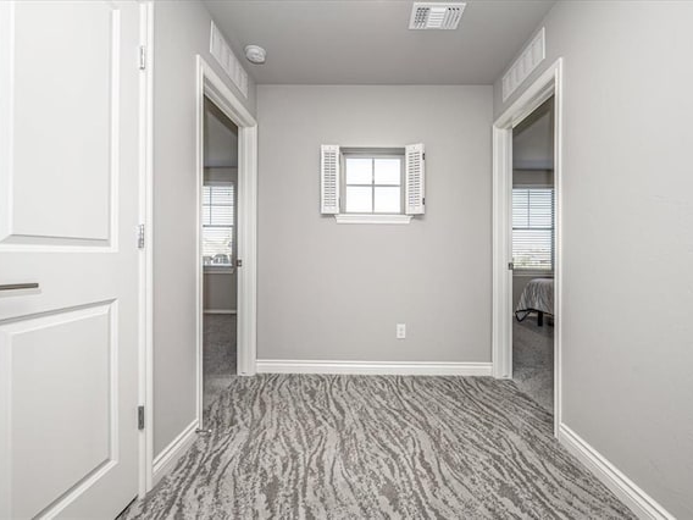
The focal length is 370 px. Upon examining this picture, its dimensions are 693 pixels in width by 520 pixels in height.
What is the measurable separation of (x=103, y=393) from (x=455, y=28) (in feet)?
8.95

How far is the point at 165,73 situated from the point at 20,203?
3.35 ft

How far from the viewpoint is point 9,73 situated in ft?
3.41

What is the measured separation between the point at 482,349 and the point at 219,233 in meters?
4.96

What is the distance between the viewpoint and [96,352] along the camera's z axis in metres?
1.38

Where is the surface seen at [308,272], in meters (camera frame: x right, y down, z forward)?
(-0.33, 0.11, 3.31)

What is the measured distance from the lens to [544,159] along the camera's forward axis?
19.8 ft

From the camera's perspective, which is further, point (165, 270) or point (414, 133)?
point (414, 133)

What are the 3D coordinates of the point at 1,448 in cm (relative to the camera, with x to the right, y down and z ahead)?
(-93, 51, 103)

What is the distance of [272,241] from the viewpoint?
10.9ft

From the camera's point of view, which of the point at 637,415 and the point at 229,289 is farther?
the point at 229,289

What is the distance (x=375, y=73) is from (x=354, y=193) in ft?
3.24

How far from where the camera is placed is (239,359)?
3.27 meters

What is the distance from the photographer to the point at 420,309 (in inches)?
128

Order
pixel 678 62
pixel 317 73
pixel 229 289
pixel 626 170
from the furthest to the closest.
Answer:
pixel 229 289, pixel 317 73, pixel 626 170, pixel 678 62

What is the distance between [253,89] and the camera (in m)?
3.21

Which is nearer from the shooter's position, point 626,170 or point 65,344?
point 65,344

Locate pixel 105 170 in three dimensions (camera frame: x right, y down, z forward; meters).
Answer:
(-0.89, -0.33, 1.41)

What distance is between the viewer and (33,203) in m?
1.12

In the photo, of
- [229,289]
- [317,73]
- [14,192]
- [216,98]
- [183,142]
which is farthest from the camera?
[229,289]

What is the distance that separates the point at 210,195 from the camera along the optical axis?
21.7ft

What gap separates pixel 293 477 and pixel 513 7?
282cm

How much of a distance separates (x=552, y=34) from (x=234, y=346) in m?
4.12
